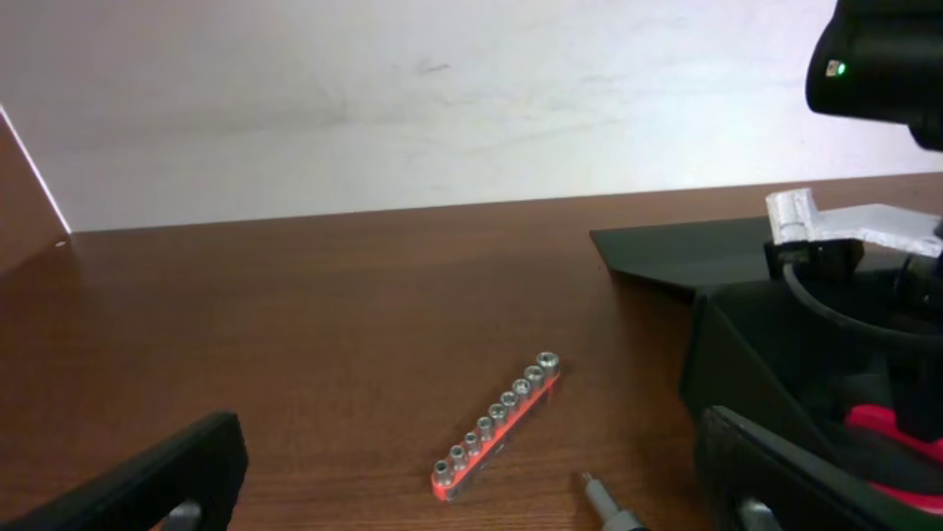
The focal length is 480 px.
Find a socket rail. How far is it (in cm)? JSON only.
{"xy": [486, 440], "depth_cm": 28.6}
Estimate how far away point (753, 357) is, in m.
0.24
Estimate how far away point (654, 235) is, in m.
0.52
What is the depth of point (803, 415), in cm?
20.4
